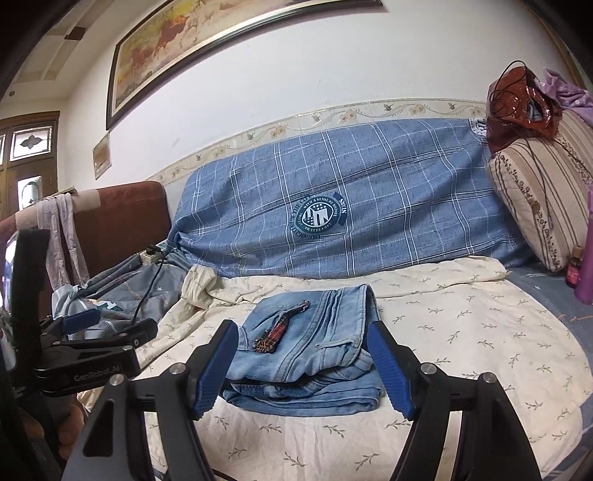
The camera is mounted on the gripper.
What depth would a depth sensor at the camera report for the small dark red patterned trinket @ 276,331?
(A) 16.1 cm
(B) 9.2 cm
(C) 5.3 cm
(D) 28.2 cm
D
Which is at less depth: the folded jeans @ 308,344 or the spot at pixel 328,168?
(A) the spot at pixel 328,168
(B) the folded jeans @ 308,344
B
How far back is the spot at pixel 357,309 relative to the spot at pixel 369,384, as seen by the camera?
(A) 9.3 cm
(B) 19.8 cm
A
